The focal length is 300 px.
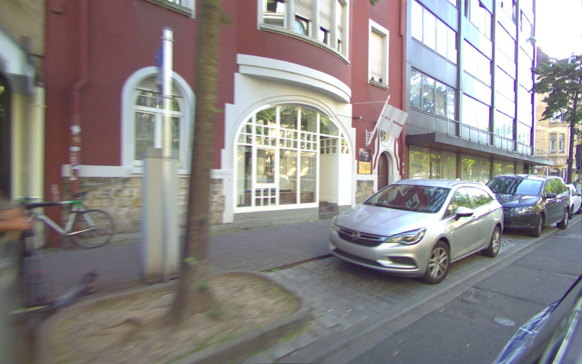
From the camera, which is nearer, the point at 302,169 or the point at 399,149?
the point at 302,169

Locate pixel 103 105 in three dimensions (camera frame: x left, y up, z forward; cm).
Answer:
(352, 134, 577)

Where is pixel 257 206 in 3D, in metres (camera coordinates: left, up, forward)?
(0.80, -0.71, 8.13)

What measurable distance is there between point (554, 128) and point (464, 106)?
3295 cm

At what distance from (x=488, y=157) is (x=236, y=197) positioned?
19652 mm

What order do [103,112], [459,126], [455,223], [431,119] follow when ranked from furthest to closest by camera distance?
[459,126] → [431,119] → [103,112] → [455,223]

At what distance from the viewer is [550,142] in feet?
136

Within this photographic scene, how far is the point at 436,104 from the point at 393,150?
672 centimetres

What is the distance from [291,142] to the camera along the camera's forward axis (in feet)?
34.8

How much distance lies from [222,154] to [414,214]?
470cm

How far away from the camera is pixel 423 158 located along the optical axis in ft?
47.3

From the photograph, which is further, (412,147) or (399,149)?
(412,147)

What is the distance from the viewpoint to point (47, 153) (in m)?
5.25

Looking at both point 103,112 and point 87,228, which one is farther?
point 103,112

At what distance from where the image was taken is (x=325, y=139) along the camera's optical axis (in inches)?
426

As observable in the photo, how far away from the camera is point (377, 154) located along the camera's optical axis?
11670 millimetres

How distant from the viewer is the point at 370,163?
37.3ft

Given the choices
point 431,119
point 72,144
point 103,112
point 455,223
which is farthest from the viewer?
point 431,119

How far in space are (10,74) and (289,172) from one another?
7.62 meters

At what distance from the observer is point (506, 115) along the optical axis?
910 inches

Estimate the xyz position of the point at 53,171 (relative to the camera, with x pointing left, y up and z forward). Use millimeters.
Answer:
(4106, 116, 5292)

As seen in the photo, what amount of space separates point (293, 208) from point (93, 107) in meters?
5.45

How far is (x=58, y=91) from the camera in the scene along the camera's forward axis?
17.4ft
